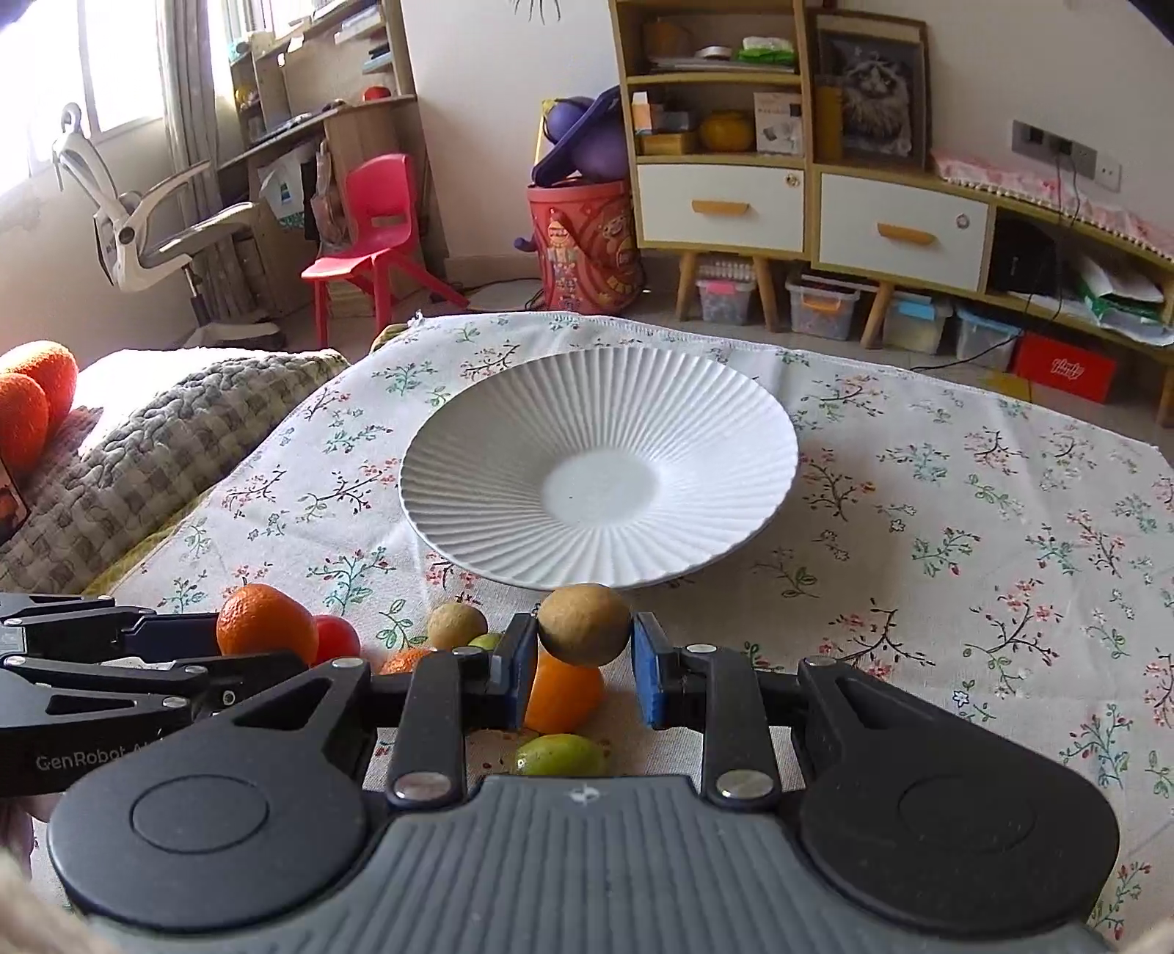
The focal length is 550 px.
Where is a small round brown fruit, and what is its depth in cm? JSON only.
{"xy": [585, 621], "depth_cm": 13.5}
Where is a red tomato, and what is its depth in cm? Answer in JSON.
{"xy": [336, 634], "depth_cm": 22.2}
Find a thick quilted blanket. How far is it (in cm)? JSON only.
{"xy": [193, 415], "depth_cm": 39.0}
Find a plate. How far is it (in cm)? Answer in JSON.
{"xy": [621, 468], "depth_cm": 31.9}
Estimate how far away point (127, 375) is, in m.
0.479
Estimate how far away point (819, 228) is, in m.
0.943
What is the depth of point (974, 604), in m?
0.220
